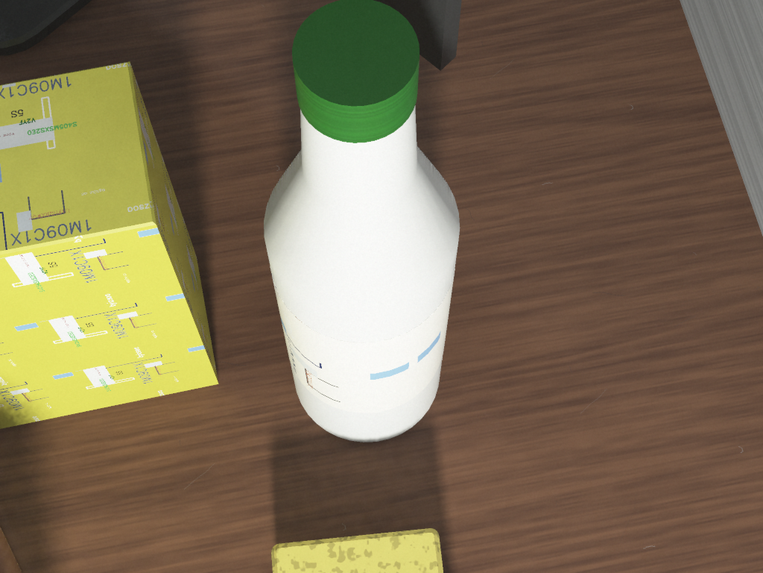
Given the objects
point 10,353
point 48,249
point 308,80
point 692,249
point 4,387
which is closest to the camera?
point 308,80

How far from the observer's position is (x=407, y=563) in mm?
442

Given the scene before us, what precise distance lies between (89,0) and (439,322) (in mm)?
269

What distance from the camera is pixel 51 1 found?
0.556 metres

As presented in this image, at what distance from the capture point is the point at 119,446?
0.485 meters

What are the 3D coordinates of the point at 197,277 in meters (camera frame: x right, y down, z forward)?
(-0.075, -0.004, 0.493)

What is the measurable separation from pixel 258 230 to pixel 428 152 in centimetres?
8.3

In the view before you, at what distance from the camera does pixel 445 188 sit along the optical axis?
14.31 inches

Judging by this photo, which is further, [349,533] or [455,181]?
[455,181]

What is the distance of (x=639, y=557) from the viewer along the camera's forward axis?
468 millimetres

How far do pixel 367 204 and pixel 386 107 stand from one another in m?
0.045

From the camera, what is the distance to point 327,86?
0.921ft

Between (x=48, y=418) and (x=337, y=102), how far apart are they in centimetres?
26.2

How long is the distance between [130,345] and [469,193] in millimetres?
170

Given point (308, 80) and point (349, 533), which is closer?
point (308, 80)

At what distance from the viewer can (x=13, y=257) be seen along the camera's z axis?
0.357 meters

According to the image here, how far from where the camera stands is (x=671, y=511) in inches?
18.69

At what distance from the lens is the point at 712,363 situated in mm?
498

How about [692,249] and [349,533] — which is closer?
[349,533]

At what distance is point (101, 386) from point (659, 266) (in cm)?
23.6

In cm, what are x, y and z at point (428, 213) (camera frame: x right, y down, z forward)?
(1.3, -2.1, 34.4)

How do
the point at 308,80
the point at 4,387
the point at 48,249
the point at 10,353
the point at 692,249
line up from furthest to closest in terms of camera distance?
the point at 692,249
the point at 4,387
the point at 10,353
the point at 48,249
the point at 308,80

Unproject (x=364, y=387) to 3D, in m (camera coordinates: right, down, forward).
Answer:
(-0.006, 0.035, 0.421)
